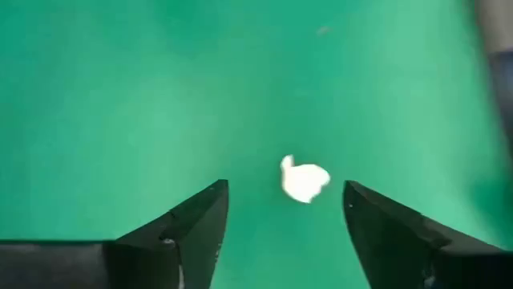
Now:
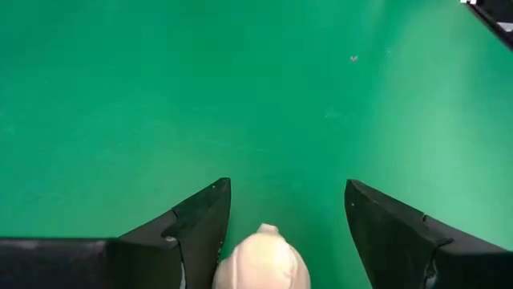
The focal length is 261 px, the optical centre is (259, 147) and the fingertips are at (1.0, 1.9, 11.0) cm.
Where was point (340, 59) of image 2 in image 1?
[309, 32]
